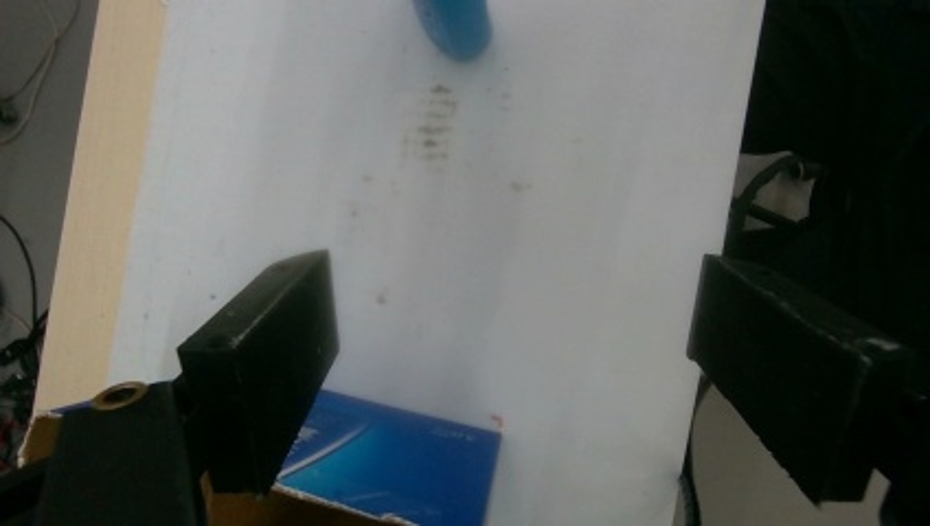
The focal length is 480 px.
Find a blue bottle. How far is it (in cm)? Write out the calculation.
Location: (457, 25)
Endpoints: (426, 30), (490, 30)
Span in the image = 490 − 426 = 64 px
True span ≈ 4.9 cm
Depth = focal length × true span ÷ span in the image = 480 × 4.9 ÷ 64 = 36.8 cm
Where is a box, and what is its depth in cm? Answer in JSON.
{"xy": [384, 465], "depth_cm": 28.8}
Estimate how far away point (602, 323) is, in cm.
37.4
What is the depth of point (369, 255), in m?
0.401
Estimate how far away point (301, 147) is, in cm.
41.1
